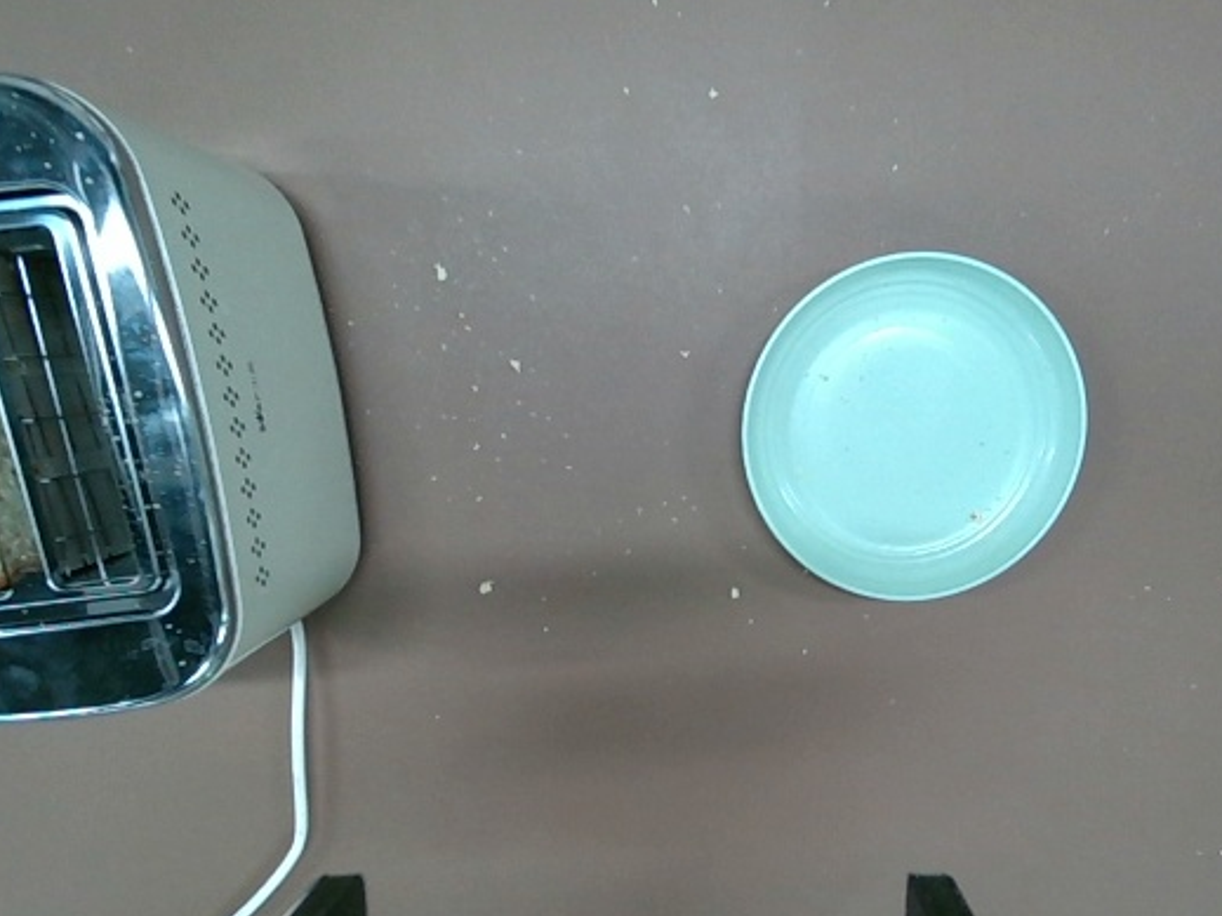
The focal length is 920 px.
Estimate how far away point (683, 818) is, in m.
0.591
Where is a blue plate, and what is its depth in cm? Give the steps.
Position in the image: (917, 399)
Edges: (760, 503), (1069, 348)
Size in pixels = √((1069 − 760)² + (503 − 348)²) = 346 px
Real size ≈ 19.6 cm
Distance = focal length × real size ÷ size in pixels = 920 × 19.6 ÷ 346 = 52.1 cm
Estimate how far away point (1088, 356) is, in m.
0.534
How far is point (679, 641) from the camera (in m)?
0.565
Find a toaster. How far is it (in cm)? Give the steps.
Position in the image: (149, 481)
Edges: (148, 130), (148, 705)
Size in pixels = 705 − 130 = 575 px
Real size ≈ 23.3 cm
Distance = focal length × real size ÷ size in pixels = 920 × 23.3 ÷ 575 = 37.3 cm
